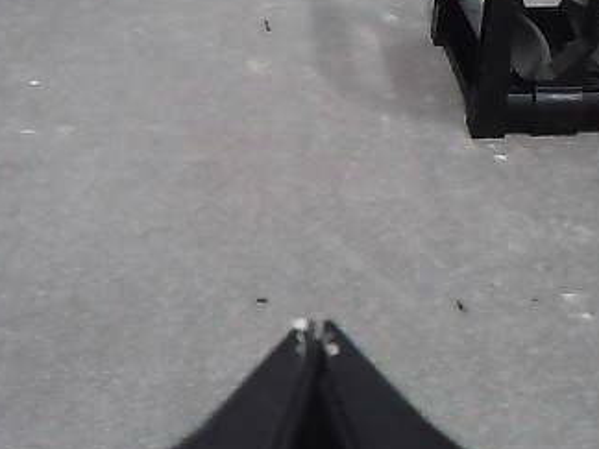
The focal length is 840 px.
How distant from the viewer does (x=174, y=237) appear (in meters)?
0.333

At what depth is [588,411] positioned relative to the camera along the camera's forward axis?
0.266m

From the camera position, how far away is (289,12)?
1.689 feet

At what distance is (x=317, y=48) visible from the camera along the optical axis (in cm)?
47.4

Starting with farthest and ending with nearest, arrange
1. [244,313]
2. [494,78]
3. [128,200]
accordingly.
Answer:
1. [494,78]
2. [128,200]
3. [244,313]

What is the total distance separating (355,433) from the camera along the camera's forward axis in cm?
9.4

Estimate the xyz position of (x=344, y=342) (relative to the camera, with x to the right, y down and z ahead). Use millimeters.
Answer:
(7, 17, 124)

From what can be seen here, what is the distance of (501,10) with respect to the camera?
1.196ft

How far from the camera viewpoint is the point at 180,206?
350mm

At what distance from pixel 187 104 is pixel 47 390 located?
0.188m

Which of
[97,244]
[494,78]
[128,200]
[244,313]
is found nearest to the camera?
[244,313]

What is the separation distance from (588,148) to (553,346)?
13.8 centimetres

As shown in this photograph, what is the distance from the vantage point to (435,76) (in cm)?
44.8

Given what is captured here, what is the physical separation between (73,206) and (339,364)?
0.257 metres

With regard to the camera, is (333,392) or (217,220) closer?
(333,392)

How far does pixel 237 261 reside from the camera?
0.322 metres

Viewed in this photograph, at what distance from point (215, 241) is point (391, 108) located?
0.135 meters

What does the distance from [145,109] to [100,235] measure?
0.100 m

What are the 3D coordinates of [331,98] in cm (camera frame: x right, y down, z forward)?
(1.7, -6.5, 42.7)

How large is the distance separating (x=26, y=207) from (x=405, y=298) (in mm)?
160

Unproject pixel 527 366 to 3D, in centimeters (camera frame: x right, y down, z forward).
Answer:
(7.6, 4.7, 28.1)

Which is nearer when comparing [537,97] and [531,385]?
[531,385]

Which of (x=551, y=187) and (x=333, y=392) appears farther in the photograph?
(x=551, y=187)
